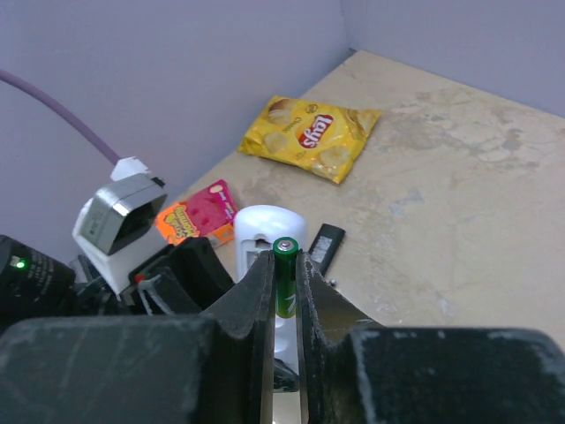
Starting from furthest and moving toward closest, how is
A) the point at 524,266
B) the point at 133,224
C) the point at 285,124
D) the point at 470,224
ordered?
the point at 285,124
the point at 470,224
the point at 524,266
the point at 133,224

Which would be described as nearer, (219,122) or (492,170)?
(492,170)

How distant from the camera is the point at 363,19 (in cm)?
71.6

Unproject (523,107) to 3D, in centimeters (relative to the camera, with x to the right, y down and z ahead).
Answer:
(38.2, -17.9, 56.0)

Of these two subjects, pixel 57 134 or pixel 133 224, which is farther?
pixel 57 134

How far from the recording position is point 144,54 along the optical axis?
0.550 metres

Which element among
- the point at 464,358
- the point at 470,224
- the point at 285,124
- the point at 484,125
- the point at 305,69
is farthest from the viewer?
the point at 305,69

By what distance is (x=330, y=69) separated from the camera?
0.810 m

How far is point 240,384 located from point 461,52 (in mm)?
693

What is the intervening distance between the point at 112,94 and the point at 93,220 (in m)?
0.439

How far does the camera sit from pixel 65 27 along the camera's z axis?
0.472 metres

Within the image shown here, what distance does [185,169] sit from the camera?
706 millimetres

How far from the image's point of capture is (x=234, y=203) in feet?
1.928

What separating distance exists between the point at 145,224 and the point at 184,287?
0.184 ft

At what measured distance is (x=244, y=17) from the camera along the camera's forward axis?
62.0cm

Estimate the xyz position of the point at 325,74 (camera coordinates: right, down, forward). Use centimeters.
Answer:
(8.4, -33.3, 80.8)

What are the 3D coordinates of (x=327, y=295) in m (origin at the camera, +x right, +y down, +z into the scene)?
(0.010, 0.021, 0.095)

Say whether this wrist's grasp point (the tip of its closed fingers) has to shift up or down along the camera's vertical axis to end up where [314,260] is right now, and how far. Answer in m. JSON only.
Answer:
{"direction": "down", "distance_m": 0.044}

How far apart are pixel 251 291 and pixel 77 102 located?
1.863ft

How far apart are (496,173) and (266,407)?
1.791 ft

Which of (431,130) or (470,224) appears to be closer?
(470,224)

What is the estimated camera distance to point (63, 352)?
3.2 cm

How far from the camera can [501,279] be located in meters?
0.427

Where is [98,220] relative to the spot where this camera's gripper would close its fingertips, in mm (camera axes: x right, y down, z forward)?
(-109, -16, 49)

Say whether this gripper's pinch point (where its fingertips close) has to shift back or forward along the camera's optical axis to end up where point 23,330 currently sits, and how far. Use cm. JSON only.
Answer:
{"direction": "back", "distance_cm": 11.5}

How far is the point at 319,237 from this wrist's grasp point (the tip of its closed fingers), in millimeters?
376

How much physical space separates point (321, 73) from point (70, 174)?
55.9 centimetres
